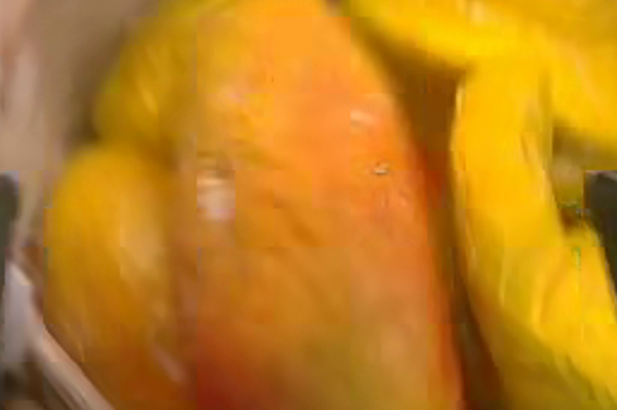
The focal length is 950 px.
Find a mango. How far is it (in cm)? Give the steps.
Location: (310, 281)
Opposite edges: (176, 273), (433, 240)
Size in pixels = sqrt((433 - 176)^2 + (273 - 240)^2) = 259 px
Physical size: about 4.6 cm
Distance from the camera = focal length * physical size / size in pixels = 950 * 4.6 / 259 = 16.9 cm
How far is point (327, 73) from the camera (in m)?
0.19
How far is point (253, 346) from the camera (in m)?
0.16
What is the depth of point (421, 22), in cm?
24.3
